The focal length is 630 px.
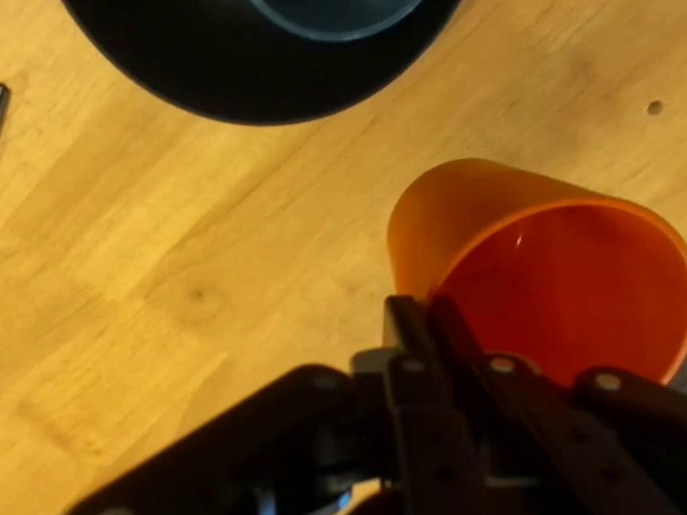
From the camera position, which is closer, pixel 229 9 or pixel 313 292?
pixel 229 9

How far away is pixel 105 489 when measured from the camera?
89mm

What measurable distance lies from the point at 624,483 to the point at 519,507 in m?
0.014

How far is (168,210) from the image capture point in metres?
0.345

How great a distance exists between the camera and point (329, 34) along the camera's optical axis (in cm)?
21.6

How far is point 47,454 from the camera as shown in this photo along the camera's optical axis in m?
0.410

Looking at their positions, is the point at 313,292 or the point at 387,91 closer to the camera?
the point at 387,91

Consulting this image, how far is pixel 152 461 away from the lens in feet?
0.313

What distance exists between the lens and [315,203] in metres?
0.360

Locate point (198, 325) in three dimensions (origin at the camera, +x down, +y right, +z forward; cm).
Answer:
(4.2, -8.9, 38.4)

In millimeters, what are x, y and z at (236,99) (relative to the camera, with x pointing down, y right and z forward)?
(-68, -46, 271)

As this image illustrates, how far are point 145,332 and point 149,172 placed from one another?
0.104 meters

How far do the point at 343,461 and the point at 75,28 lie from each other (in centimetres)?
25.9

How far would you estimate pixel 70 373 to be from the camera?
1.257ft

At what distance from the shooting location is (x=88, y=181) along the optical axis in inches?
12.95

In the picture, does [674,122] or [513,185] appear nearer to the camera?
[513,185]

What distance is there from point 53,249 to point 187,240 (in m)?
0.074
